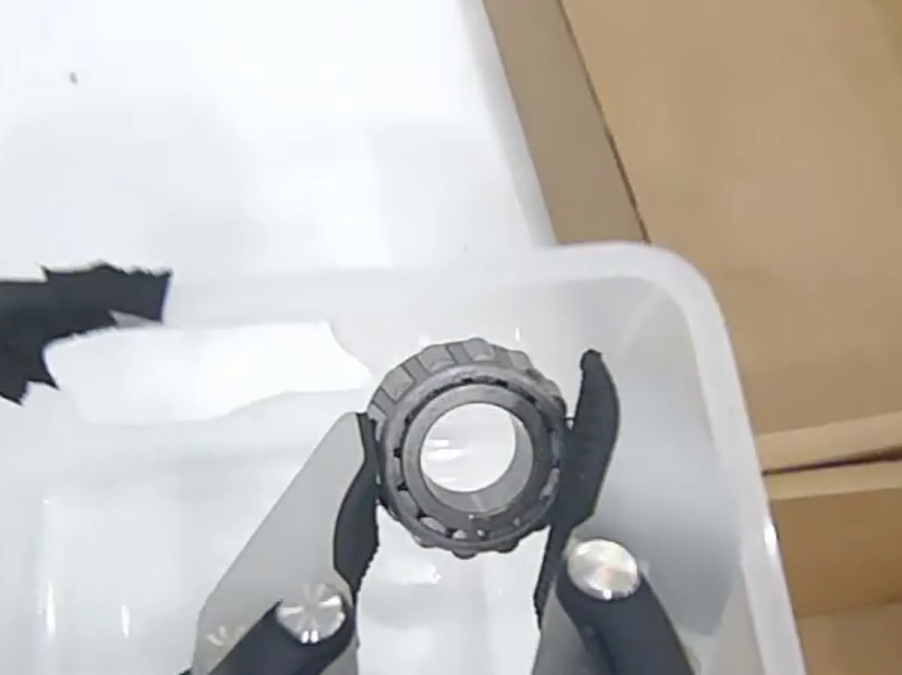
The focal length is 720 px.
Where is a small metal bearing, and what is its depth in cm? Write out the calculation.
Location: (447, 377)
Opposite edges: (455, 342), (489, 551)
Apparent size = sqrt((489 - 455)^2 + (551 - 342)^2) = 212 px
True size ≈ 3.6 cm
Distance from the camera = focal length * true size / apparent size = 720 * 3.6 / 212 = 12.2 cm
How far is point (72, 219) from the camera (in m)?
0.261
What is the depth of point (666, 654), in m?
0.078
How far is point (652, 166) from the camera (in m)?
0.269
